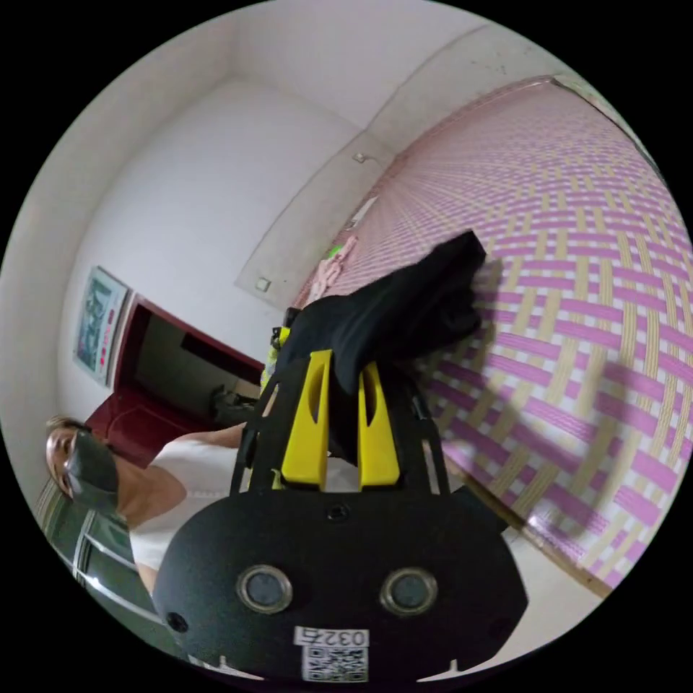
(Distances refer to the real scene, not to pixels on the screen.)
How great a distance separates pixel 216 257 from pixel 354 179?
4.708 ft

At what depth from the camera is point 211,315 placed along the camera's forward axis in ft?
4.947

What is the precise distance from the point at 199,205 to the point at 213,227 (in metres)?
0.269

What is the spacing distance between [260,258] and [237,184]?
72.7 cm

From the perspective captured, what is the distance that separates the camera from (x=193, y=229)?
48.55 inches

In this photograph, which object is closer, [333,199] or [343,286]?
[343,286]

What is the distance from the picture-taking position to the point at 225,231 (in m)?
1.340

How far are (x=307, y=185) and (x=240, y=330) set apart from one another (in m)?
1.416

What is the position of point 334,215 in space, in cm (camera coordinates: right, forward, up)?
(-7.9, 157.7, 123.8)

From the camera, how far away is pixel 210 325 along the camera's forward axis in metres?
1.524

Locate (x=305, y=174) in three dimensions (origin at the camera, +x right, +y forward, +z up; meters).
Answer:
(-0.334, 1.375, 1.594)

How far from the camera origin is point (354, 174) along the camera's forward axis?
148.9 cm

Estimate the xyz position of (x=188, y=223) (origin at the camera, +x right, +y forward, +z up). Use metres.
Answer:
(-1.294, 1.201, 1.099)

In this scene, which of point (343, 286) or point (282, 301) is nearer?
point (343, 286)

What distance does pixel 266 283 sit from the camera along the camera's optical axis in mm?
1584

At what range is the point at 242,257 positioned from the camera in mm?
1458

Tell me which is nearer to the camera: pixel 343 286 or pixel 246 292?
pixel 343 286

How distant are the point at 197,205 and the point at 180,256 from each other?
46.4cm

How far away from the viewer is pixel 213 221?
127.6 cm

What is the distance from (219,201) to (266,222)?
485 mm

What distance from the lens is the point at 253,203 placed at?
1.336m
